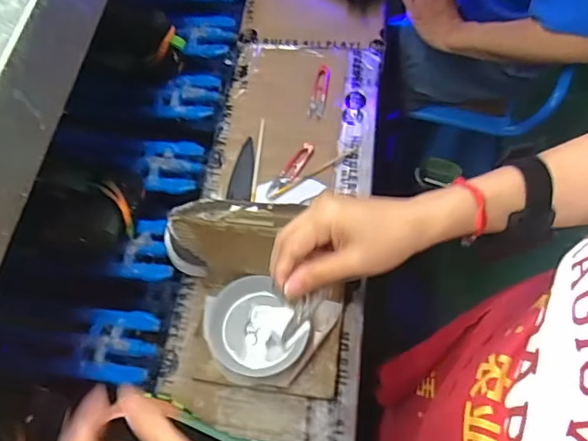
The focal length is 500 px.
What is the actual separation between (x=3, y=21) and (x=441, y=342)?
0.552 metres

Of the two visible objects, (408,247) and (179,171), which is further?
(179,171)

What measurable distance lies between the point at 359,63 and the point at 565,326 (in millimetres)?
607

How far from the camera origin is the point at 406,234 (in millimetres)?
369

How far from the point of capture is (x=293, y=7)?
84.2cm

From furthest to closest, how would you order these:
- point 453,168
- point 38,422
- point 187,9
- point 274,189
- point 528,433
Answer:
point 453,168
point 187,9
point 274,189
point 38,422
point 528,433

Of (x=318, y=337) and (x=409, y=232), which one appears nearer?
(x=409, y=232)

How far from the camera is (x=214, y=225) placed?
49.0 centimetres

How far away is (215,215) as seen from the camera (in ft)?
2.051

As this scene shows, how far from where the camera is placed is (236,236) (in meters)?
0.504

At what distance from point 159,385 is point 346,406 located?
0.725 ft

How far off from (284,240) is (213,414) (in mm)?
290

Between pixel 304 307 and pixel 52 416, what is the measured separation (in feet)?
1.248

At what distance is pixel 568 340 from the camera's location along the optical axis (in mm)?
261

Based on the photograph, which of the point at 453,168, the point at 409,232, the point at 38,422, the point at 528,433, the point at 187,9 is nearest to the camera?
the point at 528,433

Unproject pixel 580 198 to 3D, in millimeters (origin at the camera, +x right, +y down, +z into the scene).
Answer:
(220, -17, 388)

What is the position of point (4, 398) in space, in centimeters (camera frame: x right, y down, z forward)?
(-33.9, 20.8, 58.3)

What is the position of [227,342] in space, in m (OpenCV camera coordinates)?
(-0.079, 0.142, 0.585)

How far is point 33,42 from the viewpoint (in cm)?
36.3

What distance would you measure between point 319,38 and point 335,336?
1.589 feet

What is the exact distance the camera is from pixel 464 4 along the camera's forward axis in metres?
0.807

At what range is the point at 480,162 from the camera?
41.79 inches

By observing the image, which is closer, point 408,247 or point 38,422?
point 408,247
